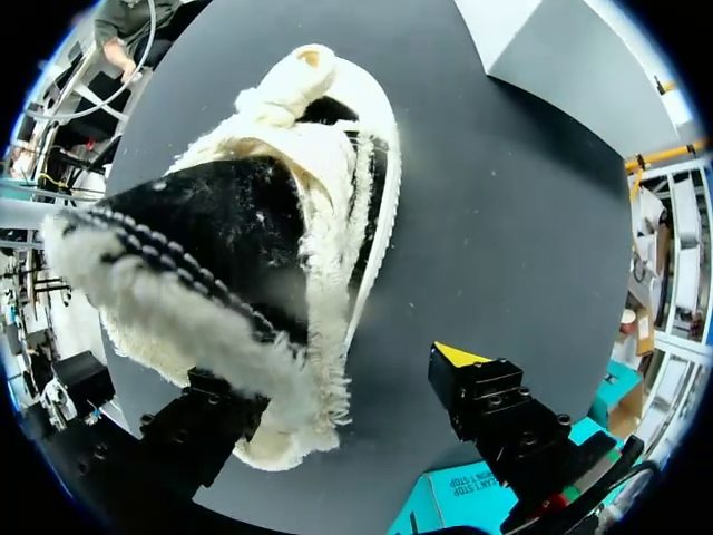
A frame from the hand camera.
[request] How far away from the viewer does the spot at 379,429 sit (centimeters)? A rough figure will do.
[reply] It's 15 cm away.
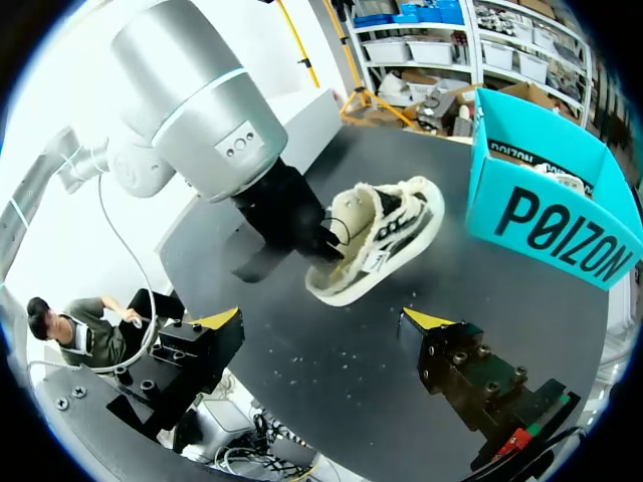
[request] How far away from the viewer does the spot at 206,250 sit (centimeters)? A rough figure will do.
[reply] It's 49 cm away.
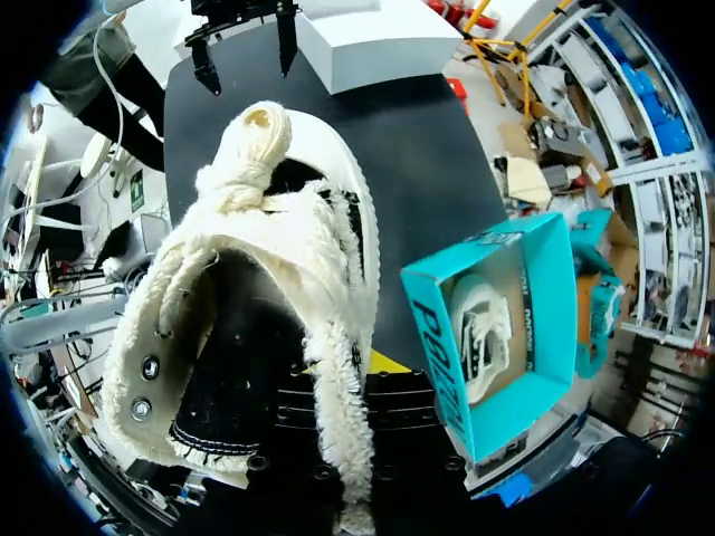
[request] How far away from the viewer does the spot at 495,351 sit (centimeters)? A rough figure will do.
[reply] It's 36 cm away.
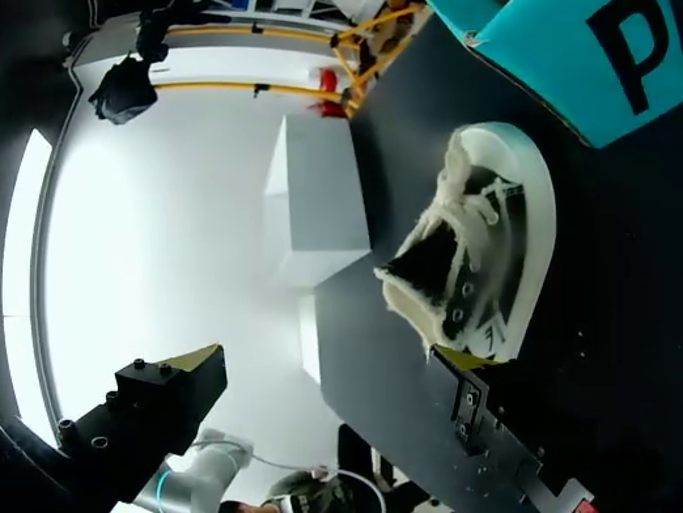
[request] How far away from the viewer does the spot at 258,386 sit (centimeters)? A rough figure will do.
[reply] It's 148 cm away.
